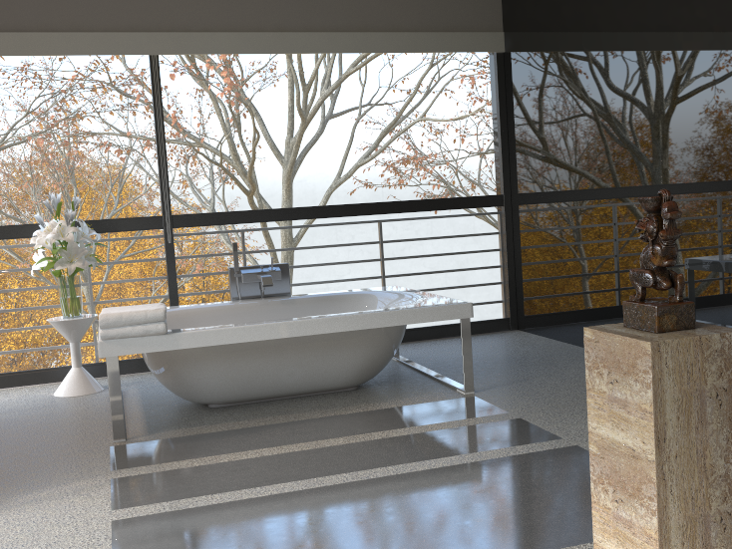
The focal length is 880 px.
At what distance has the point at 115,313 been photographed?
14.1 ft

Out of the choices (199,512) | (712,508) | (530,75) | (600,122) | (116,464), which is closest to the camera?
(712,508)

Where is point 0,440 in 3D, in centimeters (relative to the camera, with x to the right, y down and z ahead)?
(-185, 84, 455)

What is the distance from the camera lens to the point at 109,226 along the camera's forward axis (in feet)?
20.1

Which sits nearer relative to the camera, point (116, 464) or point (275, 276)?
point (116, 464)

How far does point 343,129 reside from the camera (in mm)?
8377

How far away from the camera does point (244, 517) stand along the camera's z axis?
316 centimetres

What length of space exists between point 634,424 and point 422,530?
0.93 metres

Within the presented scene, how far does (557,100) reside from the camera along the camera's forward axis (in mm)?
6076

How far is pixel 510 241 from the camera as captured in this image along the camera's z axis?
6.94 metres

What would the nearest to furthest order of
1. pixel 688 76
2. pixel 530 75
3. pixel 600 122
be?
pixel 688 76
pixel 600 122
pixel 530 75

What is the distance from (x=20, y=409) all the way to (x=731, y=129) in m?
4.27

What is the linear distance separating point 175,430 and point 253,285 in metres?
1.57

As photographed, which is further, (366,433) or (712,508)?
(366,433)

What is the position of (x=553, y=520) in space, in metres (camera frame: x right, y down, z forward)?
(0.62, 0.81, 2.91)

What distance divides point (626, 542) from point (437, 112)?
6815mm

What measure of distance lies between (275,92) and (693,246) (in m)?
4.57

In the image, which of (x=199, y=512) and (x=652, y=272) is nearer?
(x=652, y=272)

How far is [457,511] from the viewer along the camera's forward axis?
3.06 m

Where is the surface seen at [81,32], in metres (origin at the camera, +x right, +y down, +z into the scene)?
(-1.89, -1.61, 5.95)

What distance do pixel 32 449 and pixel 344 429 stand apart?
151cm

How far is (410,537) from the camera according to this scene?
2.86 m

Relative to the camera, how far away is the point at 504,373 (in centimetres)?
536
